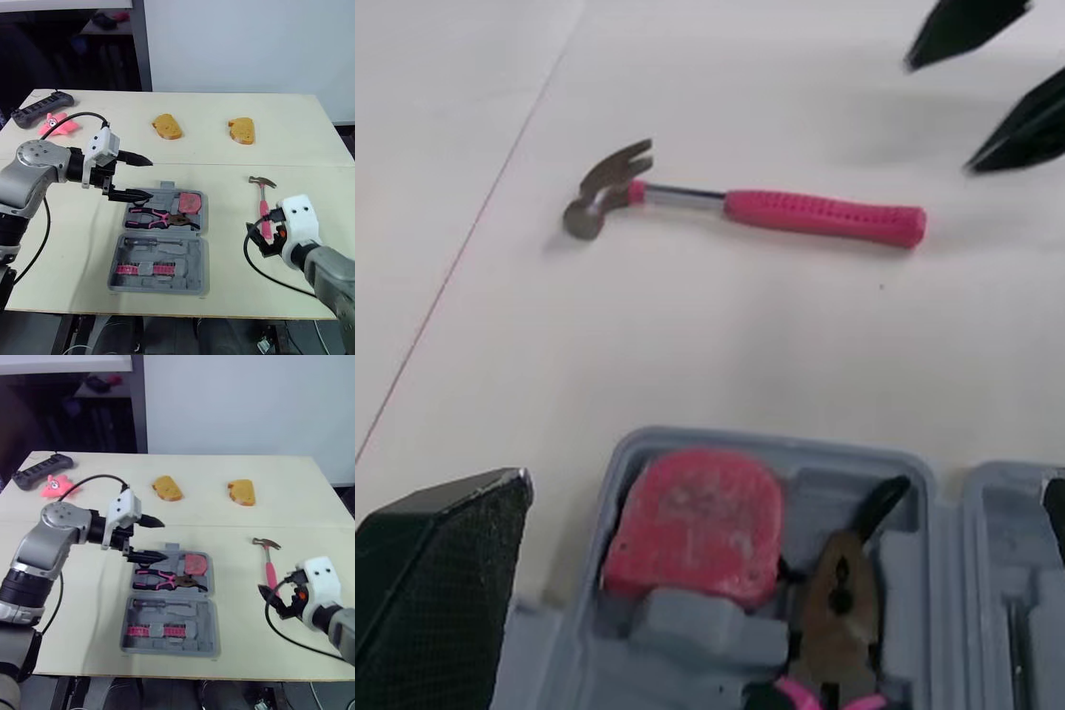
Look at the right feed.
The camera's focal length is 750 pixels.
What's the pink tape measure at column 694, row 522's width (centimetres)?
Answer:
My estimate is 5.7cm.
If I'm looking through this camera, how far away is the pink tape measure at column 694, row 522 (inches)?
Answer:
I'd say 10.3in.
